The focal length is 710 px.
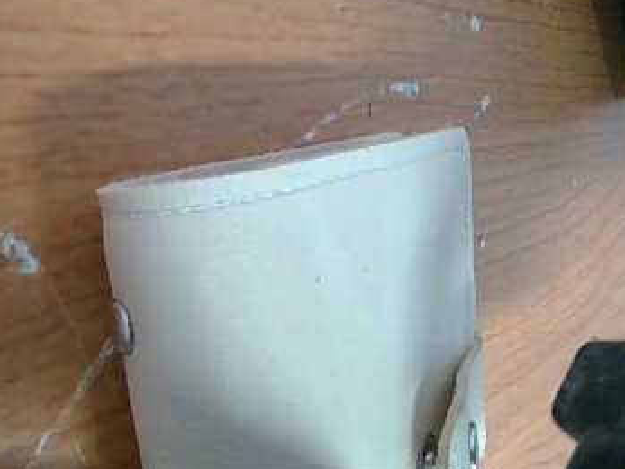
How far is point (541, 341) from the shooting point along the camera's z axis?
20.6 cm

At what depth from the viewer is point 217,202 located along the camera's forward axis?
0.08 m

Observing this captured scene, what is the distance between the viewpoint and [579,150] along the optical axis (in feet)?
0.74

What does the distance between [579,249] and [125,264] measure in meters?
0.18

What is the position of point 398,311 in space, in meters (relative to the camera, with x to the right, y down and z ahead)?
(0.012, 0.011, 0.102)

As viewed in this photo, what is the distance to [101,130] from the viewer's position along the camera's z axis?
89 millimetres

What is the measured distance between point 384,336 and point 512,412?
0.11m

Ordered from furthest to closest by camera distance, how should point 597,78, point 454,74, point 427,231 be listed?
point 597,78, point 454,74, point 427,231

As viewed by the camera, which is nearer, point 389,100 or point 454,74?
point 389,100

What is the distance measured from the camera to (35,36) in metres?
0.08

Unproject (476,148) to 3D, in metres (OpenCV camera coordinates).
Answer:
(0.038, -0.019, 0.171)

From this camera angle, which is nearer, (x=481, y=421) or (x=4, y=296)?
(x=4, y=296)

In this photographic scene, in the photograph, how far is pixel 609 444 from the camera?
8.6 centimetres

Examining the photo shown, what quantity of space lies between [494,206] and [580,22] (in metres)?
0.08

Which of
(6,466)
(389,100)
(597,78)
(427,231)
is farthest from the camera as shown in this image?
(597,78)

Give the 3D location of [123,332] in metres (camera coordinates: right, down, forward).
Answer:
(-0.023, 0.012, 0.084)

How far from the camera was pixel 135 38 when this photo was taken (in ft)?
0.30

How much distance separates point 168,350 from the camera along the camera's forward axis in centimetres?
8.1

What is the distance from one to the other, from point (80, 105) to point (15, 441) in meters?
0.04

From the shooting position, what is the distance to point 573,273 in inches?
8.83

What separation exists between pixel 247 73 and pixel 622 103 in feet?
0.61

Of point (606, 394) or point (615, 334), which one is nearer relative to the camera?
point (606, 394)

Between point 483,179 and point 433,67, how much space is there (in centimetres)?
3.3
